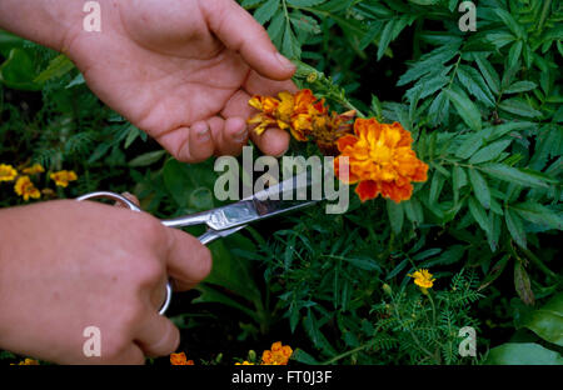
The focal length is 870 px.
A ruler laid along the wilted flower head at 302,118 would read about 63 mm.
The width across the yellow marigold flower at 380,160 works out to 46 mm.
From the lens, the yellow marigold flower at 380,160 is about 475 mm away.
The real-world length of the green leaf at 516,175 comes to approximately 43 mm.
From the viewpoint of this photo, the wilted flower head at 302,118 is 519 mm away.
